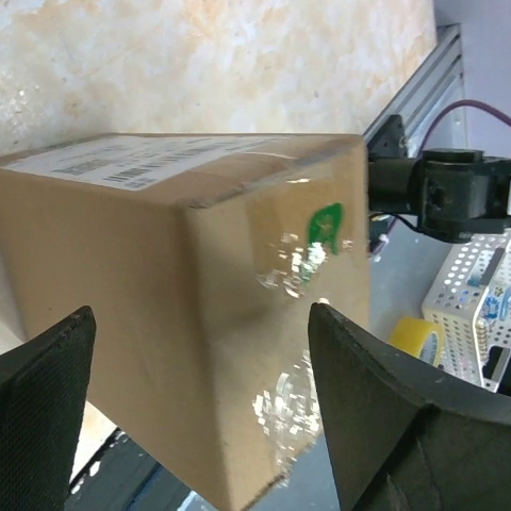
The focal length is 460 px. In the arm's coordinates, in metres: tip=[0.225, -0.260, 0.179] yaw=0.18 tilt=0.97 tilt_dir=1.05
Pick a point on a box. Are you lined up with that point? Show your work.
Box: pixel (192, 233)
Going straight down, the gripper lands at: (204, 315)
Offset right in the image: about -0.015 m
Offset up in the image: about 0.029 m
Image right, in the arm's axes = (cos(yaw), sin(yaw)) = (cos(0.18), sin(0.18)) = (0.984, 0.179)
Image up, in the arm's axes = (-sin(yaw), cos(yaw)) = (-0.179, 0.984)
Move = offset right * image right + offset up * image up = -0.015 * (0.984, 0.179) + 0.029 * (-0.179, 0.984) = (-0.020, 0.026) m
Goal = tip + move = (0.225, -0.260) + (-0.020, 0.026) = (0.205, -0.234) m
Length of the move = sqrt((-0.020)^2 + 0.026^2) = 0.033 m
Lined up (within 0.02 m)? 0.033 >= 0.02, so no
